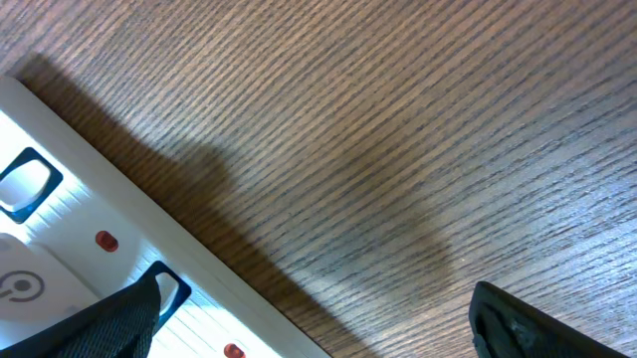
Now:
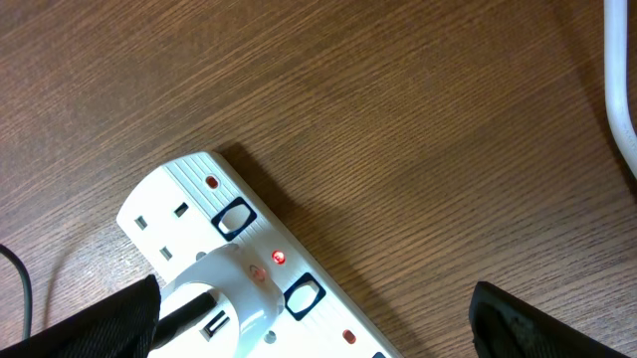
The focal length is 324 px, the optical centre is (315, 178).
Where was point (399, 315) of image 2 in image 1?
[320, 305]
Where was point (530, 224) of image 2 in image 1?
[526, 143]
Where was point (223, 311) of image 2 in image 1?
out of view
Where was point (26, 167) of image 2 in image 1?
out of view
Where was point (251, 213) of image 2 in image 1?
[52, 173]
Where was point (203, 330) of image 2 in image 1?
out of view
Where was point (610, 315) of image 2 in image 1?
out of view
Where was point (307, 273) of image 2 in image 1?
[158, 263]
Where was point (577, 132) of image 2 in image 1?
out of view
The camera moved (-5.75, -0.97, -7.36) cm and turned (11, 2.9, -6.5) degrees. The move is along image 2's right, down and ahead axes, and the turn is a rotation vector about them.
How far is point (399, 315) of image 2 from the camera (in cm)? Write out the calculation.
Match in image 1: (320, 305)
Lens distortion: small
Corrected for the turn = (320, 305) rotated by (-11, -2.9, 6.5) degrees = (284, 383)
Parallax in x = 284 - 399 = -115 px
Pixels from centre = 284 - 315 = -31 px
Depth = (focal length * move right - pixels from centre * move ahead) / parallax = (324 * (-5.75) - (-31) * (-7.36)) / (-115) = (-1863 - 228.16) / (-115) = -2091.16 / (-115) = 18.2 cm
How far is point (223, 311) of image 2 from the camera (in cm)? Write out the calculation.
Match in image 1: out of view, so can't triangulate
Estimated depth: about 13.2 cm
